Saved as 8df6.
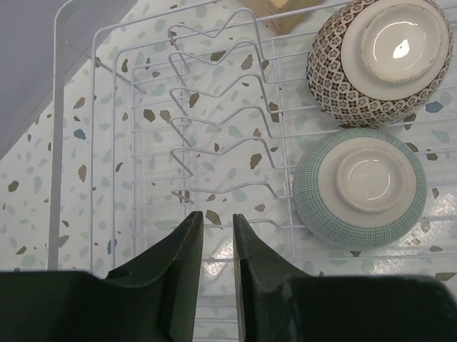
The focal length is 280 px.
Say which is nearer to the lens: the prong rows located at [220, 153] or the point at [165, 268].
the point at [165, 268]
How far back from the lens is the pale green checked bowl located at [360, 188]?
roughly 20.4 centimetres
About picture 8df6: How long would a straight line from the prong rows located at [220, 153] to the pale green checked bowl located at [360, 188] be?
roughly 16.0 centimetres
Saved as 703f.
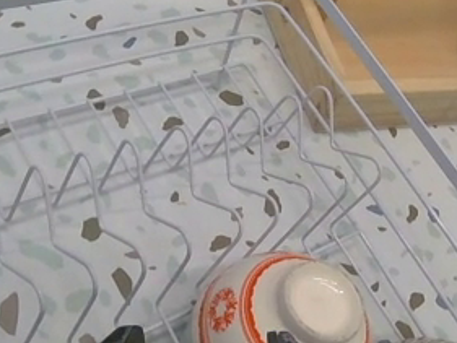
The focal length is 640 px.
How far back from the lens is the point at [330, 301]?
roughly 34.3 centimetres
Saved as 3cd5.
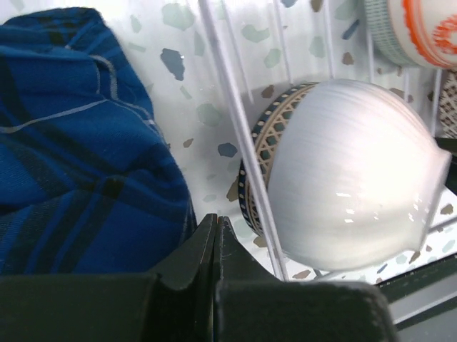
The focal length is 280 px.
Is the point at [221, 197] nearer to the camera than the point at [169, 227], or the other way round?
the point at [169, 227]
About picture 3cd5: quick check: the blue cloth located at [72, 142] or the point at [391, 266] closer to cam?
the blue cloth located at [72, 142]
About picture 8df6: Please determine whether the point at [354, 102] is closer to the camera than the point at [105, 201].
yes
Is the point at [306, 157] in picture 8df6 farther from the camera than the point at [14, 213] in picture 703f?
no
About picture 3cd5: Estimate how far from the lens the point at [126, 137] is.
roughly 12.1 centimetres
